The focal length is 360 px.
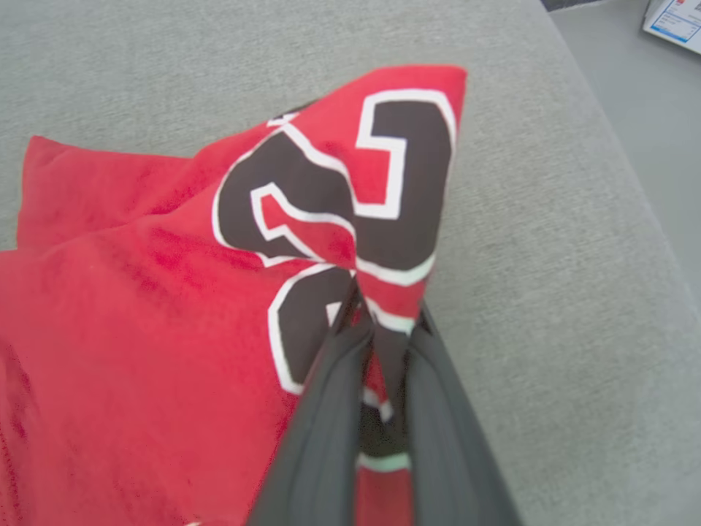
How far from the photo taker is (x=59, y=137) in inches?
7.62

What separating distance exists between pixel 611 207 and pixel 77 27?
32.3cm

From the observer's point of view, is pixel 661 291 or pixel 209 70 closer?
pixel 661 291

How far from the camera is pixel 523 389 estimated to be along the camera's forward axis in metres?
0.15

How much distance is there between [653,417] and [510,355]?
0.07 meters

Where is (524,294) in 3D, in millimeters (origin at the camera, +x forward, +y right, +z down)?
(162, 83, 15)

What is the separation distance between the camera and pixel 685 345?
0.15m

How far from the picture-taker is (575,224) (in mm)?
168

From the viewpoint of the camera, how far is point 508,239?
16.9 cm

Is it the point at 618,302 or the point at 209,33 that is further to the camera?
the point at 209,33

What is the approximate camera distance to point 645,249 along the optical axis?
0.16 meters

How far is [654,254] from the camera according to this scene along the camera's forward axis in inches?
6.31

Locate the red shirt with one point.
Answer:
[95,307]

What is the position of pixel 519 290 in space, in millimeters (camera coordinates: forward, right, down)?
(163, 81, 13)

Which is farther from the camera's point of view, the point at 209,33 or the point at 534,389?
the point at 209,33

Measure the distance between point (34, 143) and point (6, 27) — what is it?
0.11m

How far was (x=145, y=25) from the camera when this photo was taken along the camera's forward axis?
21.2cm

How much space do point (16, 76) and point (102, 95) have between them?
0.06 meters
